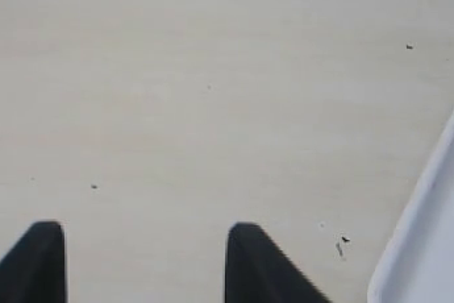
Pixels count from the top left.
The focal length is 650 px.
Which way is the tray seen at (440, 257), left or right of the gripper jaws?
Hmm, right.
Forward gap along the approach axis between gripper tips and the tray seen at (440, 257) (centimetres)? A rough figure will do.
Estimated 17 centimeters.
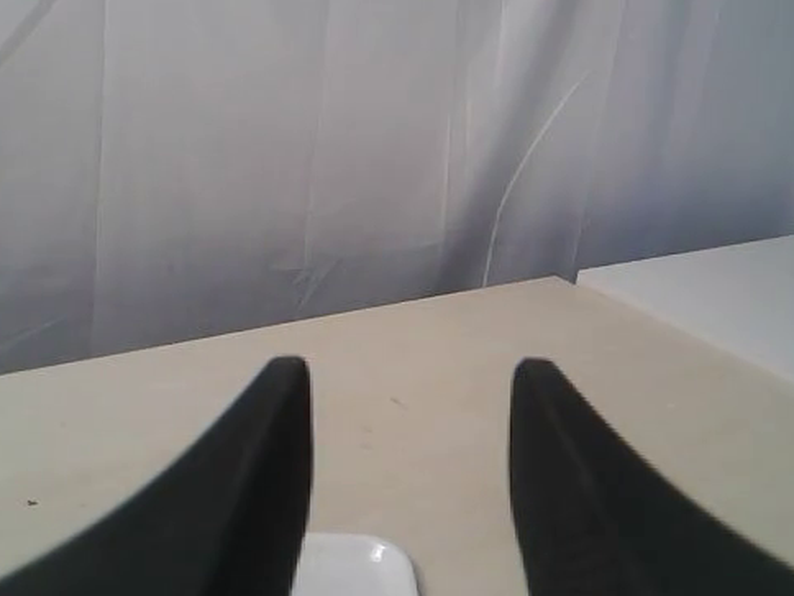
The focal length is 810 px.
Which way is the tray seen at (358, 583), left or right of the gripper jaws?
Hmm, left.
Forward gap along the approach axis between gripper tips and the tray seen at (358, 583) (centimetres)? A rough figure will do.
Estimated 23 centimeters.
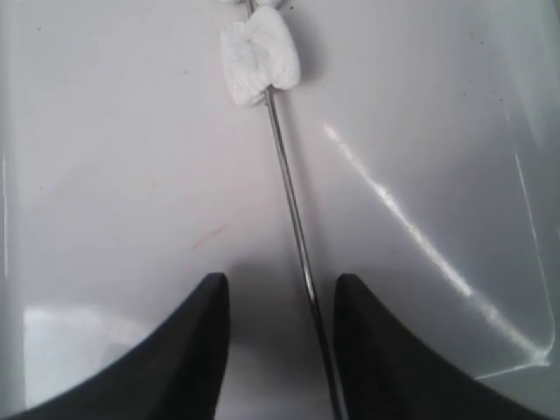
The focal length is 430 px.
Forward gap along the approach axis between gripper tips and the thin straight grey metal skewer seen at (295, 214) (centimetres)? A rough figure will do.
Estimated 2 centimeters.
